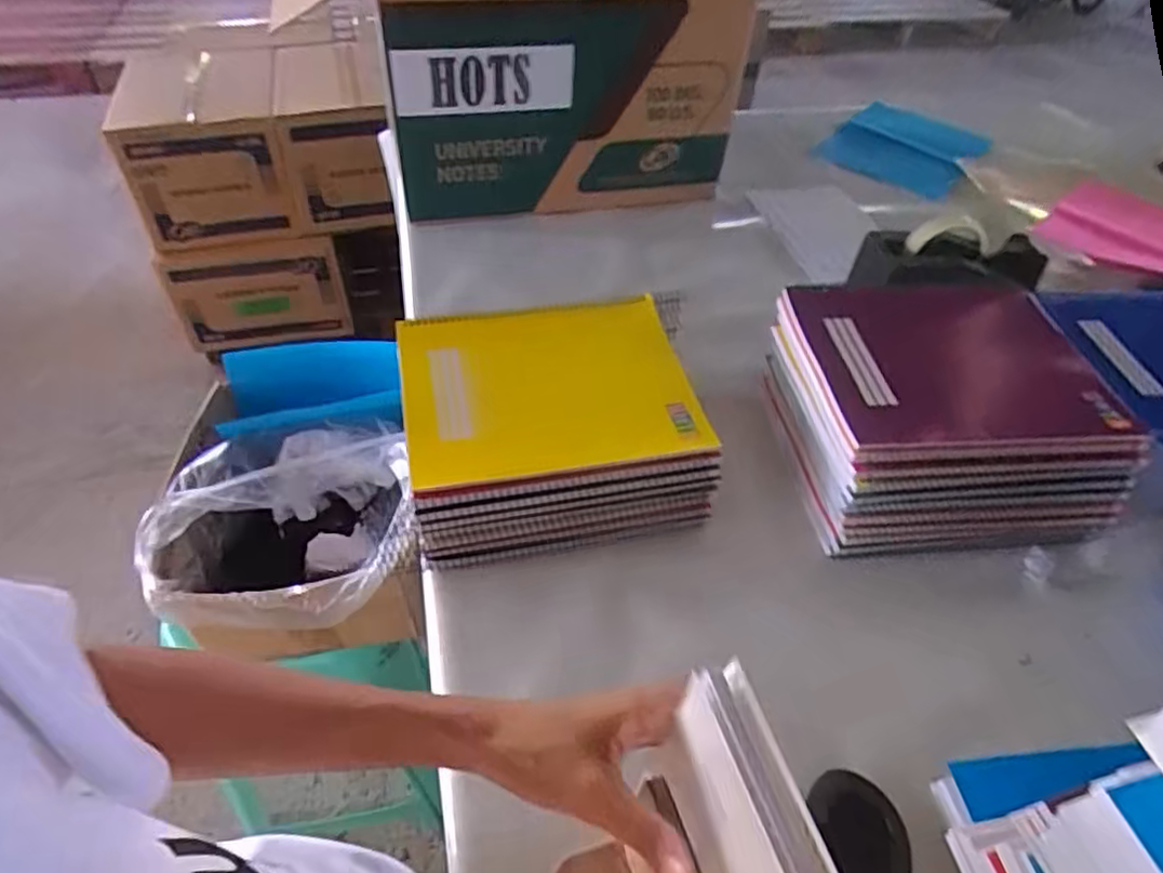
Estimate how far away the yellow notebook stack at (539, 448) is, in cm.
64.8
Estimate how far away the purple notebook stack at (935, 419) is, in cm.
65.3
